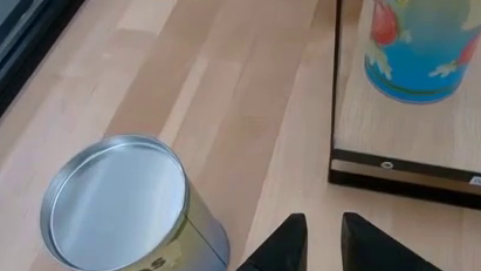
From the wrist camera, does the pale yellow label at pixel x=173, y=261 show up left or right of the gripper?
Left
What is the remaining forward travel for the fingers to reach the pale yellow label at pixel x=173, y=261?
2 inches
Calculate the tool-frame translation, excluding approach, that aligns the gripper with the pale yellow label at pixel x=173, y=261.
3 inches left; 2 inches down
